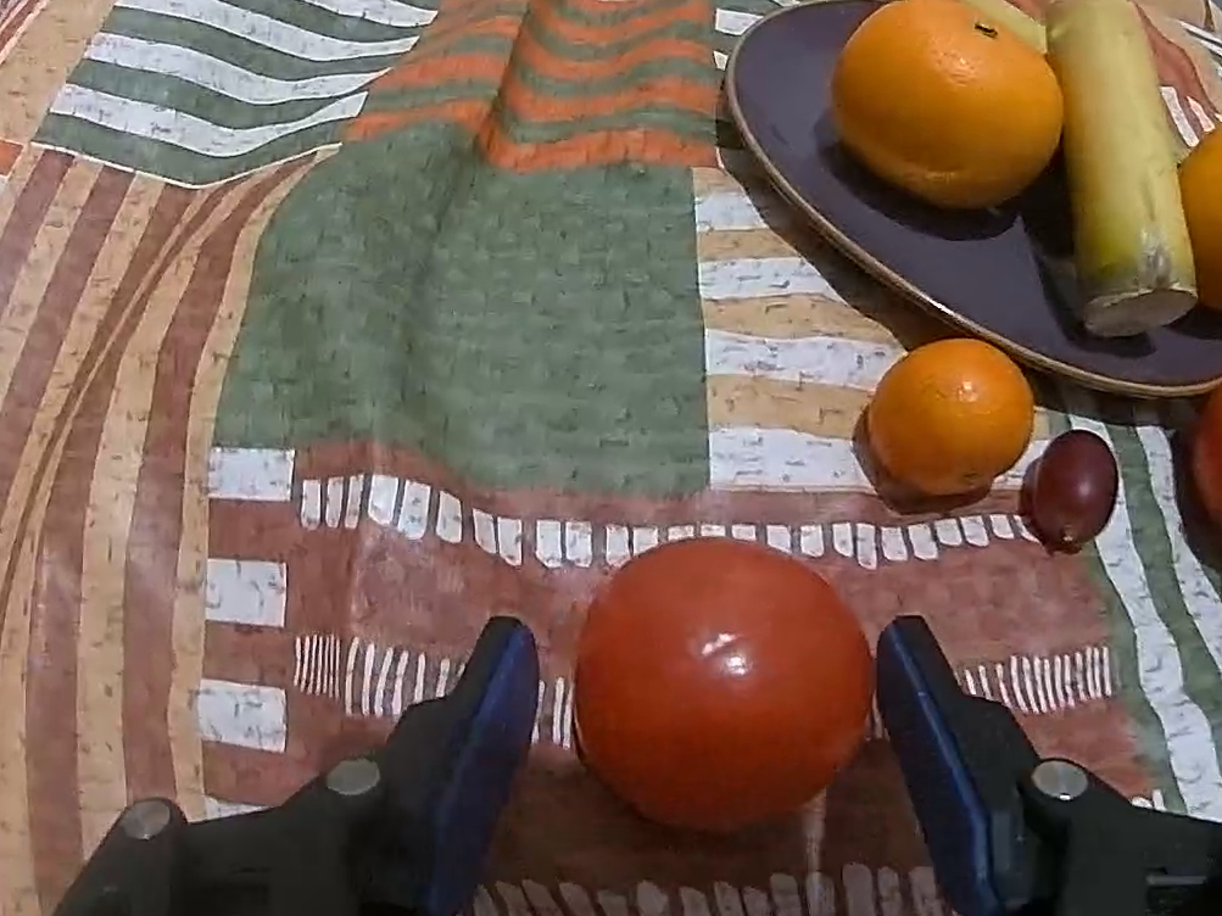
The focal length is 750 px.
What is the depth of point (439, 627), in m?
0.12
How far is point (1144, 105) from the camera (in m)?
0.17
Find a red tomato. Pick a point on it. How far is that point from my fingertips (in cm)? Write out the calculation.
Where the fingertips would meet: pixel (711, 637), depth: about 13.1 cm
Red tomato: pixel (724, 681), depth: about 9.5 cm
Ahead = object depth - fingertip depth = 9.5 - 13.1 = -3.6 cm
Right of the fingertips: about 0.2 cm
Down from the fingertips: about -0.3 cm
Total distance = sqrt(ahead^2 + right^2 + down^2) = sqrt((-3.6)^2 + 0.2^2 + (-0.3)^2) = 3.6 cm
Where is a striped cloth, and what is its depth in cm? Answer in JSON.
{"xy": [467, 290], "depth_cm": 16.0}
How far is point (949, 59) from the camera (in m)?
0.17
